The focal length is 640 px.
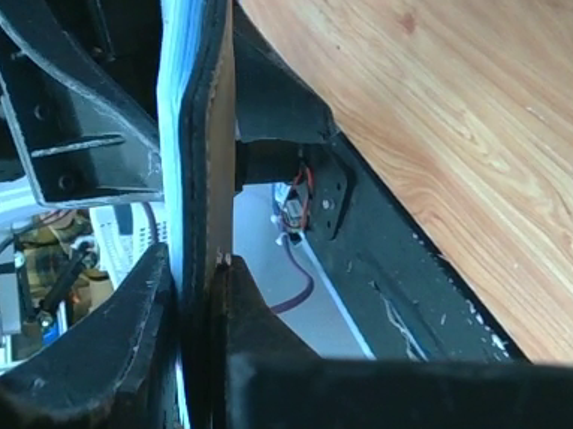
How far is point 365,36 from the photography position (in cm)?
49.5

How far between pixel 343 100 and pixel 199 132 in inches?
17.69

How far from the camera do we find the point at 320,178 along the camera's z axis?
1.882ft

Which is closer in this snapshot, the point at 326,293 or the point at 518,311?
the point at 518,311

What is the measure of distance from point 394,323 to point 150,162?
1.004 ft

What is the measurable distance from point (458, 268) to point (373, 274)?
10.4cm

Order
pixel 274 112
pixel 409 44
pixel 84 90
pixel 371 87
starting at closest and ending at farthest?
pixel 84 90, pixel 274 112, pixel 409 44, pixel 371 87

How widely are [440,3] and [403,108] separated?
79mm

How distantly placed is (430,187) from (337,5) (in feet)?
0.62

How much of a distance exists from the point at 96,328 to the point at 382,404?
0.07 m

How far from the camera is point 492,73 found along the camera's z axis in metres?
0.37

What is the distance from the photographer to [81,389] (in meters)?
0.07

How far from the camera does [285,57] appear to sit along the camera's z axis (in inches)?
25.17

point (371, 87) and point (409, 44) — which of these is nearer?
point (409, 44)

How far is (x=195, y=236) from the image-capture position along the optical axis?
0.347 ft

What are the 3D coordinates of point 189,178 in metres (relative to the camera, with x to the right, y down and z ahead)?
(-0.016, -0.006, 0.103)

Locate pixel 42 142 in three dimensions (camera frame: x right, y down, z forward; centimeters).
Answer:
(-9.8, -2.9, 24.7)

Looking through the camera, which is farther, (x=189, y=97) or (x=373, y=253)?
(x=373, y=253)

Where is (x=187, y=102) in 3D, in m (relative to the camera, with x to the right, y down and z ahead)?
(-0.016, -0.018, 0.100)

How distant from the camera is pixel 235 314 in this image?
99mm

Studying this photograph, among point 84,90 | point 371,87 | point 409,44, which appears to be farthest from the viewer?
point 371,87

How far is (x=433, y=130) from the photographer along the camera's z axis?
429 millimetres

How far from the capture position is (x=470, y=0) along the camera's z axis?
0.38m
